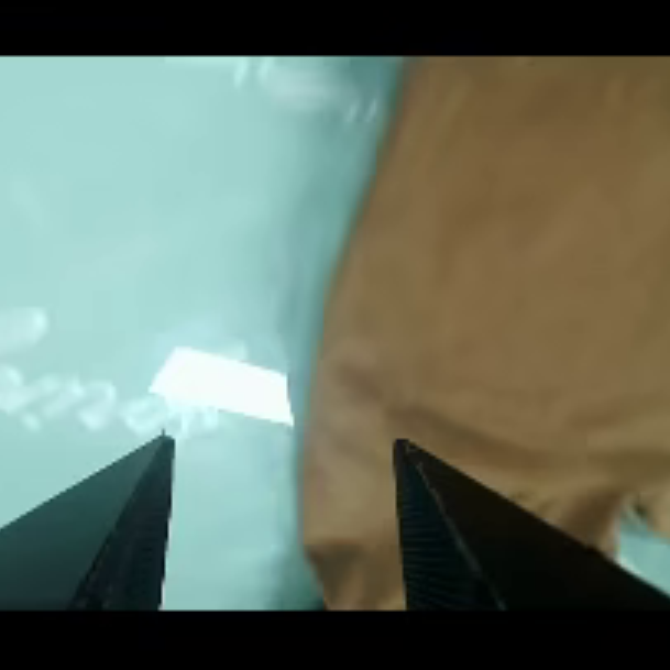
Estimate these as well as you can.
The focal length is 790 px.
> Where along the depth axis is point <384, 542>, counting from the camera in mm? Just the number.
404
> I want to know how far point <582, 113> is from the camera. Measure in mm. Just the number.
273
> Quick one: depth of point <328, 460> in mm? Just the number.
358
> How far does the camera sit from point <638, 536> in mm? Just the number.
473
